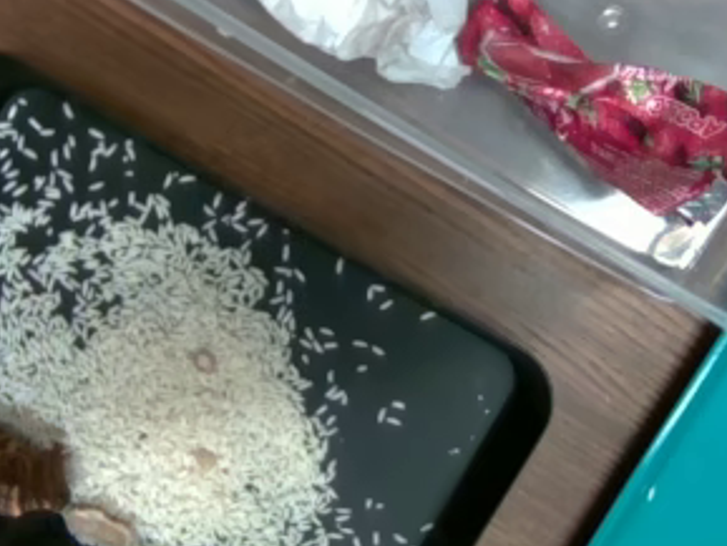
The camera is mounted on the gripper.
Operator: Estimate the real-world distance between the point at [79, 376] and the point at [476, 179]. Roughly is fine. Write numbers in words.
Robot: Nineteen centimetres
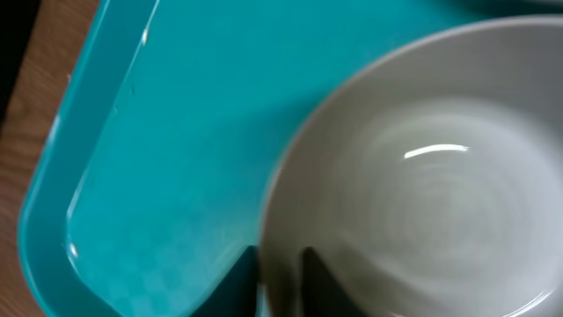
Operator: Estimate the real-world distance between the point at [40, 18] and the point at [209, 16]. Roughly is fine. Write numbers in words.
Robot: Eleven centimetres
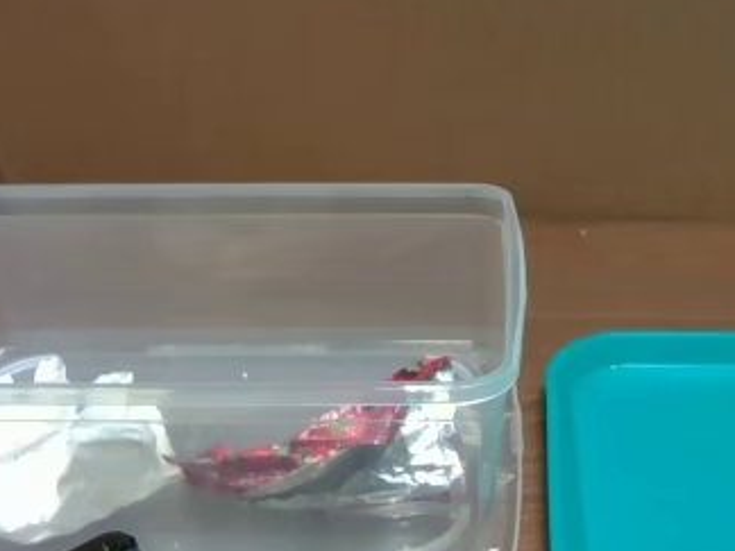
Operator: Estimate the real-world distance between the point at [432, 53] and the point at [175, 28]. Roughly is fine. Write numbers in words.
Robot: Twenty centimetres
